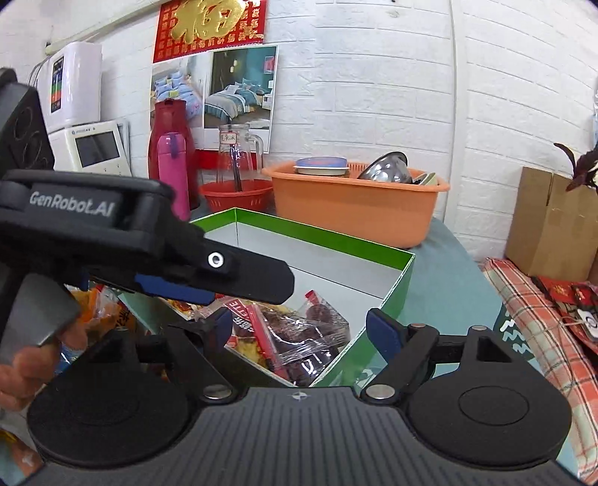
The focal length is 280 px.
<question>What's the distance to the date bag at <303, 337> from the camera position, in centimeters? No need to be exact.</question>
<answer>Roughly 17 cm.</answer>
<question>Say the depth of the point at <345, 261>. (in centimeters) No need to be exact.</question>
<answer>Roughly 33 cm.</answer>
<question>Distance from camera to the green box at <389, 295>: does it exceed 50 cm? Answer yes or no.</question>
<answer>No.</answer>
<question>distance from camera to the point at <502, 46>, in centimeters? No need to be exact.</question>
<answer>Roughly 42 cm.</answer>
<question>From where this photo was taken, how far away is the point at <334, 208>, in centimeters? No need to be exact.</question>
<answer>Roughly 43 cm.</answer>
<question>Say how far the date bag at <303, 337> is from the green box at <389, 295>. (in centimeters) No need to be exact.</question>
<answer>Roughly 8 cm.</answer>
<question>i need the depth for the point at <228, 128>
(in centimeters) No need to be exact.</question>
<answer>Roughly 58 cm.</answer>
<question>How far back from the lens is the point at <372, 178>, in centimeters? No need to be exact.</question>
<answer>Roughly 40 cm.</answer>
